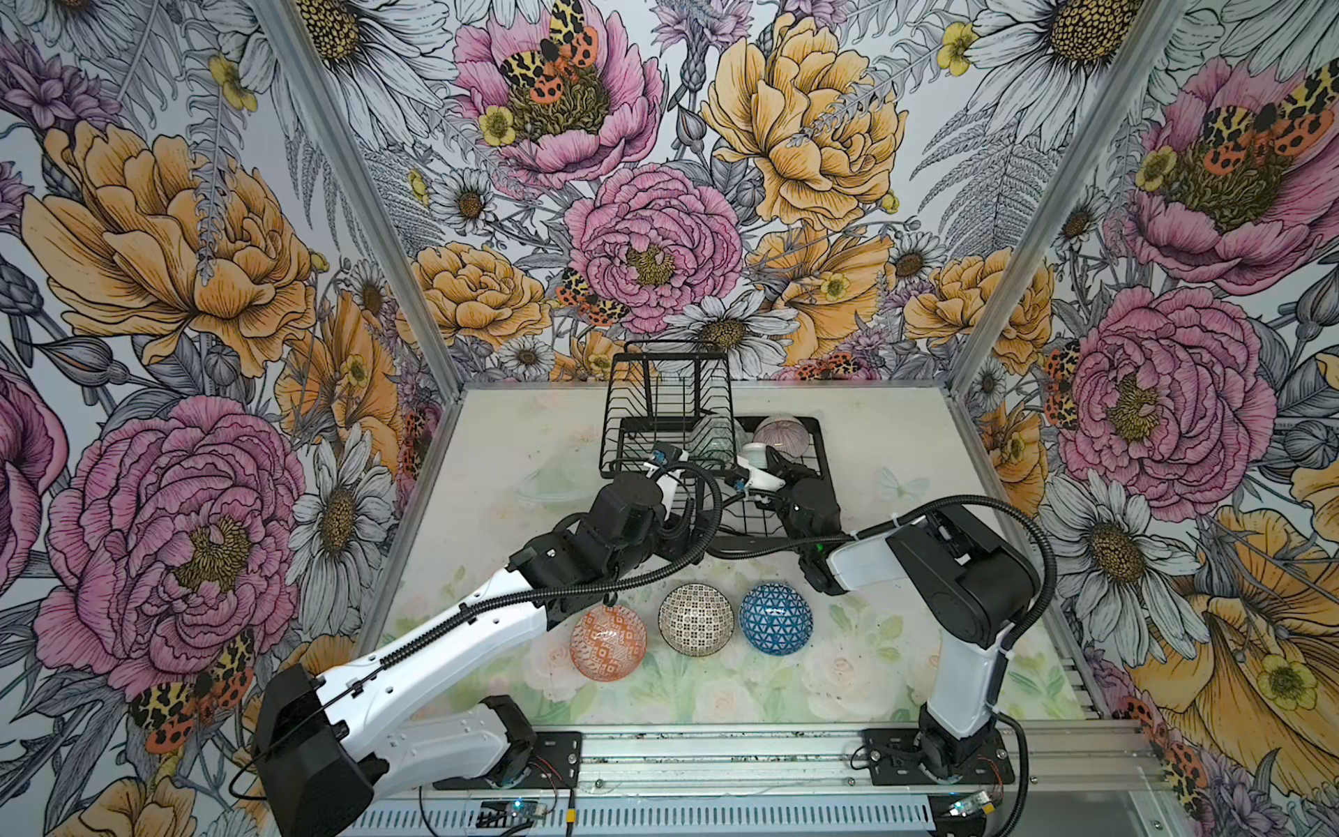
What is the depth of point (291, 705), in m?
0.406
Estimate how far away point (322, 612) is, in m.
0.828
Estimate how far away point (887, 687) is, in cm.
82.0
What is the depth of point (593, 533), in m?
0.557
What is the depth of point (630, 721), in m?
0.791
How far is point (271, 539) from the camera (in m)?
0.727
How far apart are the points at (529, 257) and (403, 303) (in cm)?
27.6
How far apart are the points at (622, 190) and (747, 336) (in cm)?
40.7
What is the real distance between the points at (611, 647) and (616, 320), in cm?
65.7
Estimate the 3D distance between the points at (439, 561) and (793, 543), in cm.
63.1
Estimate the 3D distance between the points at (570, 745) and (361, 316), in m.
0.785
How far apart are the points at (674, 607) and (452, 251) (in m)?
0.780
